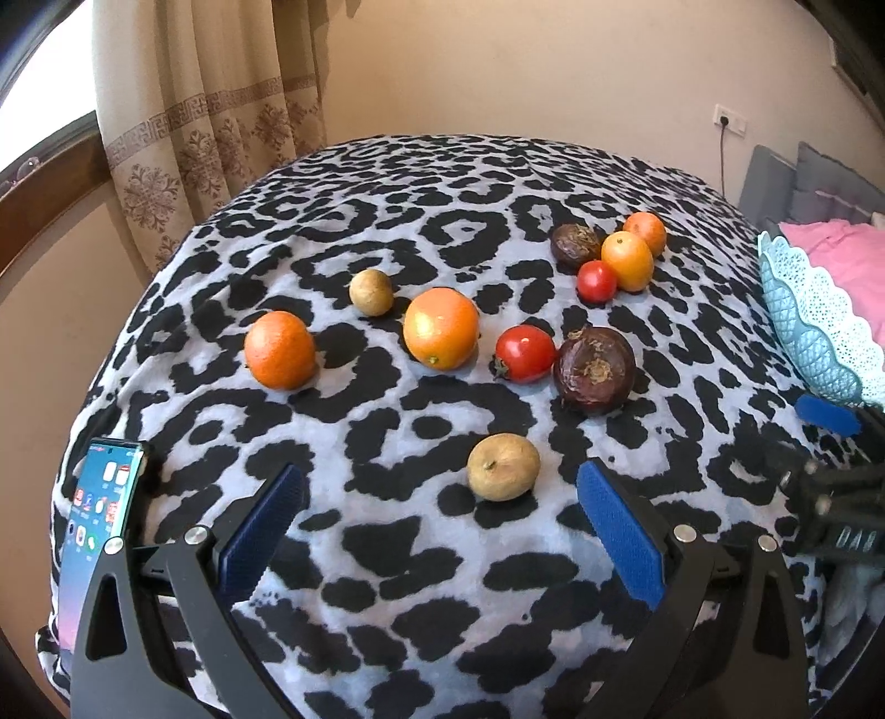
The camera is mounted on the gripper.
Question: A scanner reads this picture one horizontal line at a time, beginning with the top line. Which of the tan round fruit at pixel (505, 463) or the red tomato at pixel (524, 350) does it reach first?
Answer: the red tomato

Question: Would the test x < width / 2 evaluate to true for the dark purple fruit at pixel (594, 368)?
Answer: no

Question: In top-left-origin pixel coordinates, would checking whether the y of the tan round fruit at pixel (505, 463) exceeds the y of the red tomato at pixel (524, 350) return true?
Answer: yes

